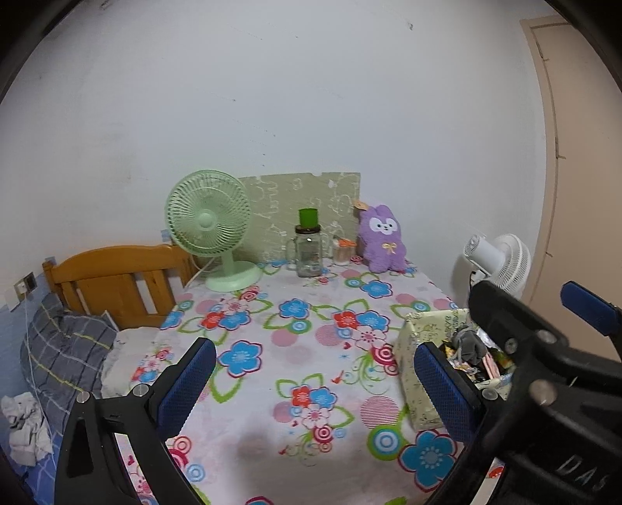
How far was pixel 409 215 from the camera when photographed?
0.797m

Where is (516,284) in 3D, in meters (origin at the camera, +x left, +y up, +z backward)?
(-0.707, -0.046, -0.611)

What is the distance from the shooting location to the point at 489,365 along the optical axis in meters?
0.268

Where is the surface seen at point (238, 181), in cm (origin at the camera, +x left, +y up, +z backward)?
(17.1, 20.5, -49.9)

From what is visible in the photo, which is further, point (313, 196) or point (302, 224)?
point (313, 196)

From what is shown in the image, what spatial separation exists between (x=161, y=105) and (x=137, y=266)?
57.9 centimetres

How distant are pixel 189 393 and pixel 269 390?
0.958 feet

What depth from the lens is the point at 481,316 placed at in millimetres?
81

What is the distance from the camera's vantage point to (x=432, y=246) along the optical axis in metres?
0.858

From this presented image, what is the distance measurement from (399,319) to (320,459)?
341mm

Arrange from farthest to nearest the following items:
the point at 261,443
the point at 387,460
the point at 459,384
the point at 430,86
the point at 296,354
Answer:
the point at 430,86
the point at 296,354
the point at 261,443
the point at 387,460
the point at 459,384

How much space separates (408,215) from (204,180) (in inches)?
26.31

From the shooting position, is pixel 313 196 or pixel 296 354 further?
pixel 313 196

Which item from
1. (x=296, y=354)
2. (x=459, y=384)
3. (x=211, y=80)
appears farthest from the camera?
(x=211, y=80)

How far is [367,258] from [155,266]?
73.0cm

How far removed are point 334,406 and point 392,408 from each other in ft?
0.283

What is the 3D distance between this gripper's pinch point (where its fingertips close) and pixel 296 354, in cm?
30.7

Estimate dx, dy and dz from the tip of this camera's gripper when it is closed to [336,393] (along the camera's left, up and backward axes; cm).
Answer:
(-3.5, -15.1, -20.1)

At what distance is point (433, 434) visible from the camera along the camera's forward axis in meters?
0.242

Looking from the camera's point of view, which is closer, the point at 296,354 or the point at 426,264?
the point at 296,354

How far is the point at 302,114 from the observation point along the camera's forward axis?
61.9 cm

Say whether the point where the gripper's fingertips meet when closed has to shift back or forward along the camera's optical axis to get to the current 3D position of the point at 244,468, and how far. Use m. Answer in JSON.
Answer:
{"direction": "forward", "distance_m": 0.085}

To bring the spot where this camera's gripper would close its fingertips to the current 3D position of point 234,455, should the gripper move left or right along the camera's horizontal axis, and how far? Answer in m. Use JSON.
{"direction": "left", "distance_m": 0.103}

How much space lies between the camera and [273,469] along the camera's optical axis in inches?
8.60

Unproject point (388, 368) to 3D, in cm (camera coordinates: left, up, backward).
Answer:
(-12.7, -16.4, -36.9)

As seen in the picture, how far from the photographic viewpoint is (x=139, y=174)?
610 mm

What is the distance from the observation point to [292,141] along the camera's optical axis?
2.147 feet
